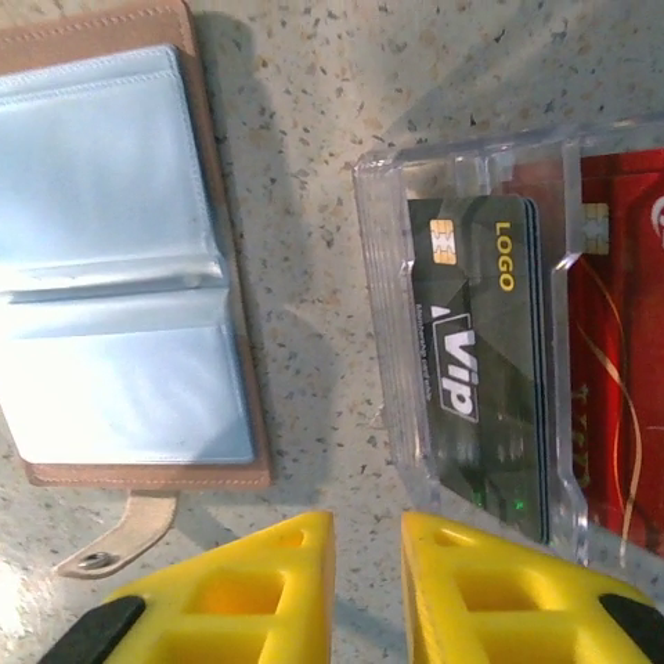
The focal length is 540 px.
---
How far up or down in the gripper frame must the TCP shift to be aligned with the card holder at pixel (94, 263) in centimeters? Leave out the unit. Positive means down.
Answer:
-1.7
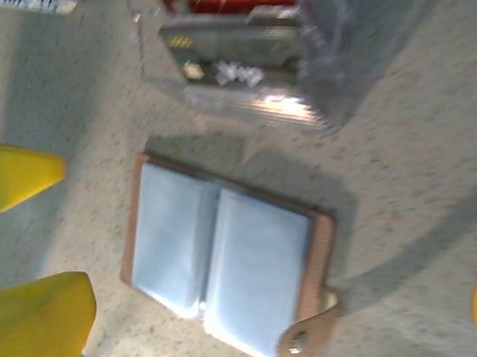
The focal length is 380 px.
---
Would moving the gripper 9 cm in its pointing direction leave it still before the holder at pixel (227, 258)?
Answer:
Yes
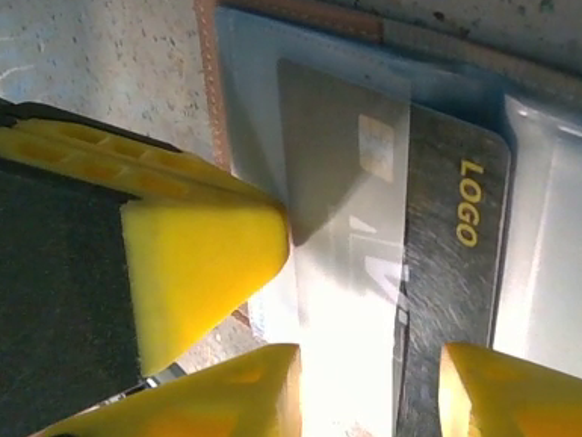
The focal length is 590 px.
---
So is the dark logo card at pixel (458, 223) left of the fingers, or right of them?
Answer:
right
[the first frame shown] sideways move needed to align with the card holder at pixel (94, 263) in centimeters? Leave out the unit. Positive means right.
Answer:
-8.7
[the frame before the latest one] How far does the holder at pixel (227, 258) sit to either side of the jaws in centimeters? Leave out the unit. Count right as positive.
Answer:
-3.2
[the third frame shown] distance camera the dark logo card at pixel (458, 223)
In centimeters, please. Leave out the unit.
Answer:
10.1
